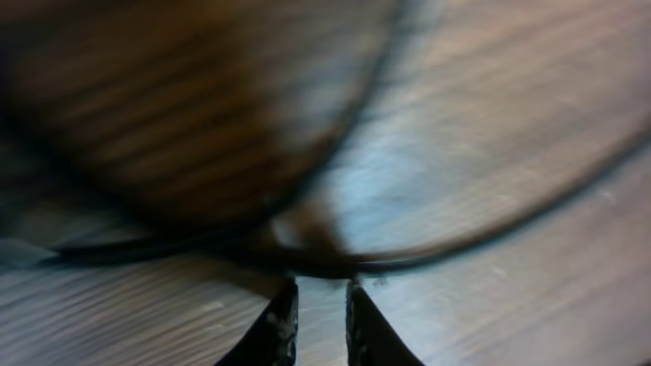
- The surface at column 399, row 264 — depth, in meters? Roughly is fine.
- Roughly 0.10 meters.
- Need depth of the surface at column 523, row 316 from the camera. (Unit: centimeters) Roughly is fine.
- The depth is 15 centimeters.
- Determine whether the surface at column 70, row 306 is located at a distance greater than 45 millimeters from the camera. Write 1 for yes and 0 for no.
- 1
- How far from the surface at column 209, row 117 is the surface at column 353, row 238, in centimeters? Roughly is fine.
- About 5 centimeters, straight-line.
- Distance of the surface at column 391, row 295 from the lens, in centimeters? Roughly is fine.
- 11 centimeters, roughly.
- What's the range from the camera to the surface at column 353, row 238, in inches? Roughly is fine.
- Approximately 3 inches.
